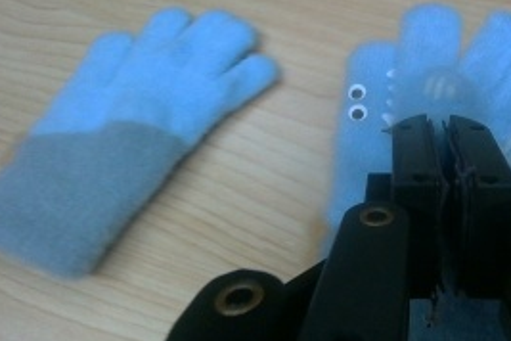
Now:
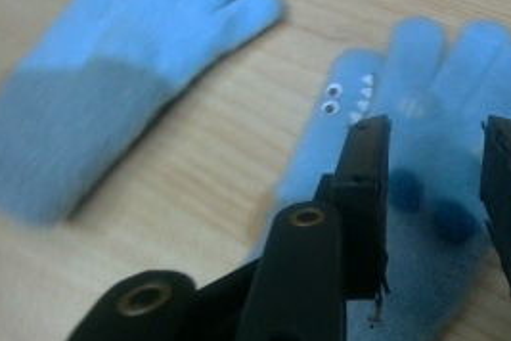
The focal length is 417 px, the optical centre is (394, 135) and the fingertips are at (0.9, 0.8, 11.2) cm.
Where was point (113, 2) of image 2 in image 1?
[121, 71]
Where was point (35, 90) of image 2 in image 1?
[54, 154]
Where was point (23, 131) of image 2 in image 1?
[49, 191]
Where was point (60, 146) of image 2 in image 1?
[88, 203]
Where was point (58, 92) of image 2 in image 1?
[79, 155]
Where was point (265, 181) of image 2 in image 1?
[275, 222]
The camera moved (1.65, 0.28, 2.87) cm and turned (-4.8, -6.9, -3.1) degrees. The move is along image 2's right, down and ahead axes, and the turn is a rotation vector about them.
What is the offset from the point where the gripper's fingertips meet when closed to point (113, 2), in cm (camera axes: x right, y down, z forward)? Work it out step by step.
Match in image 1: (121, 71)
Lens distortion: small
With the camera's turn undone = (121, 71) rotated by (4.8, 6.9, 3.1) degrees = (188, 27)
Disparity in x = 188 - 113 = 75 px
Pixels from centre = 188 - 394 = -206 px
Depth = (focal length × move right - pixels from centre × move ahead) / disparity = (417 × 1.65 - (-206) × 2.87) / 75 = (688.05 - (-591.22)) / 75 = 1279.27 / 75 = 17.1 cm
Right of the camera = (x - centre x) × depth / focal length = (113 - 394) × 17.1 / 417 = -11.5 cm
Down from the camera = (y - centre y) × depth / focal length = (2 - 135) × 17.1 / 417 = -5.5 cm
From the fingertips = (right, down, depth) - fingertips = (-11.5, -5.5, 17.1) - (0.9, 0.8, 11.2) = (-12.4, -6.3, 5.9) cm
Is that point where the fingertips would close? no
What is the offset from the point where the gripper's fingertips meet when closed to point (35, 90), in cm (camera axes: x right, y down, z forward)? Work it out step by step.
Match in image 1: (54, 154)
Lens distortion: small
With the camera's turn undone = (54, 154) rotated by (4.8, 6.9, 3.1) degrees = (130, 103)
Disparity in x = 130 - 35 = 95 px
Pixels from centre = 130 - 394 = -264 px
Depth = (focal length × move right - pixels from centre × move ahead) / disparity = (417 × 1.65 - (-264) × 2.87) / 95 = (688.05 - (-757.68)) / 95 = 1445.73 / 95 = 15.2 cm
Right of the camera = (x - centre x) × depth / focal length = (35 - 394) × 15.2 / 417 = -13.1 cm
Down from the camera = (y - centre y) × depth / focal length = (90 - 135) × 15.2 / 417 = -1.6 cm
From the fingertips = (right, down, depth) - fingertips = (-13.1, -1.6, 15.2) - (0.9, 0.8, 11.2) = (-14.0, -2.4, 4.0) cm
Is that point where the fingertips would close? no
